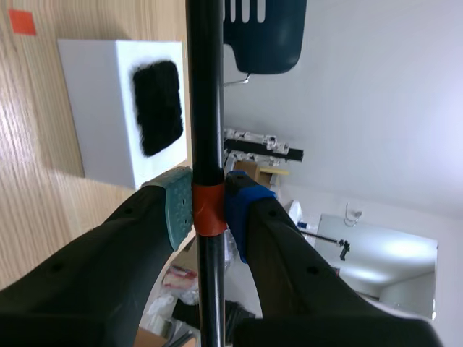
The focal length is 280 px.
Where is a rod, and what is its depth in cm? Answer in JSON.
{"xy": [205, 87], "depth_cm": 10.5}
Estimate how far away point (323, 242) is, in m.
2.45
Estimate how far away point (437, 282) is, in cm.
218.6
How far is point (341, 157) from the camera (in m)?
2.08
